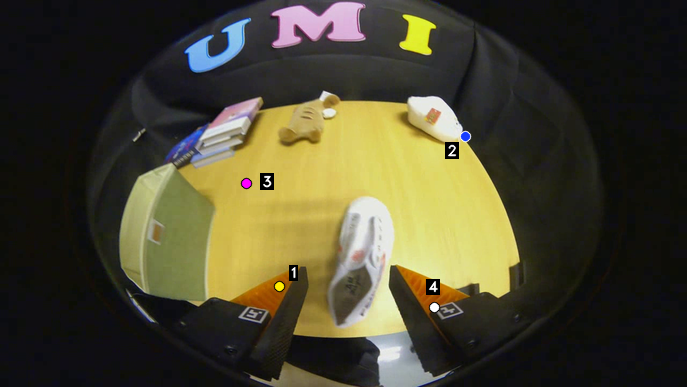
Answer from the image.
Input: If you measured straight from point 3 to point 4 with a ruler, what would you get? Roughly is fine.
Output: About 44 cm.
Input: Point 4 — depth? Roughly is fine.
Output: About 7 cm.
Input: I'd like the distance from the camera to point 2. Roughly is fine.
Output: About 67 cm.
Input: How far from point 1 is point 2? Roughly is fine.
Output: About 94 cm.
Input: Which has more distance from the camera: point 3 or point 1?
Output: Point 3.
